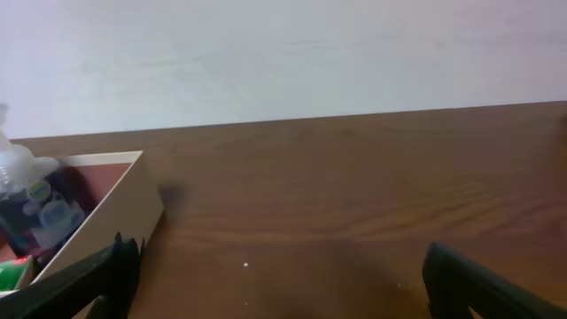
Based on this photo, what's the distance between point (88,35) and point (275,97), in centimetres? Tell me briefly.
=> The distance from point (88,35) to point (275,97) is 37 cm.
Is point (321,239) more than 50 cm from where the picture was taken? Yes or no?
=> no
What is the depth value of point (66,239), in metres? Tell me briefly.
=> Point (66,239) sits 0.34 m from the camera.
